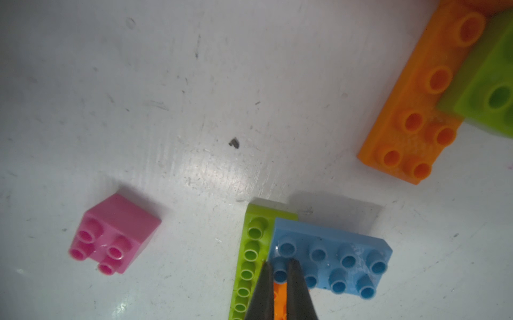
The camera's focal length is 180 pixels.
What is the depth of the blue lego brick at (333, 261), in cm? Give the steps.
Physical size ~ 6.0 cm
Edges: (270, 249), (384, 272)
Size in the image = sqrt((384 - 270)**2 + (272 - 249)**2) = 116 px
Depth = focal length * physical size / size in the image = 180 * 6.0 / 116 = 9.3 cm
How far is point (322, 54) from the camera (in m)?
0.080
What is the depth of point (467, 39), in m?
0.073
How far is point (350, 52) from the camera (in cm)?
8.0
